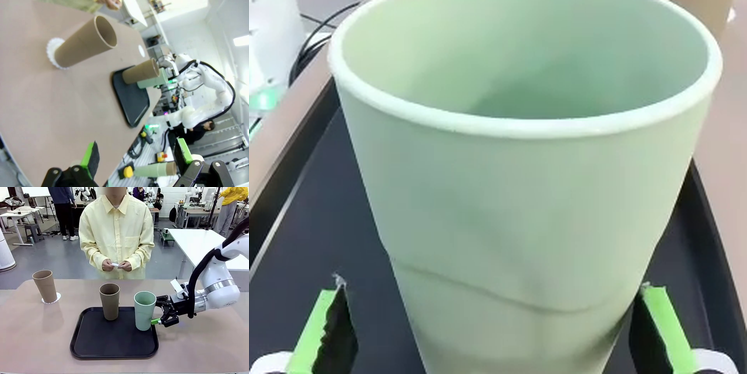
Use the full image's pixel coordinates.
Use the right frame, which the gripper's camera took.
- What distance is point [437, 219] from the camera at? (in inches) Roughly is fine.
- Its depth is about 4 in.
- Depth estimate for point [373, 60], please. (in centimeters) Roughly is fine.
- Close to 12 cm.
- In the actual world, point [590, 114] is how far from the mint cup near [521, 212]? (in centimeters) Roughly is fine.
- Just about 6 cm.
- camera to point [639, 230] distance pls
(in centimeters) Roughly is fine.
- About 11 cm.
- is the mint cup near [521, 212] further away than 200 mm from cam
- No.
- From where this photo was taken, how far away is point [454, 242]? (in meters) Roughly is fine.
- The depth is 0.10 m.
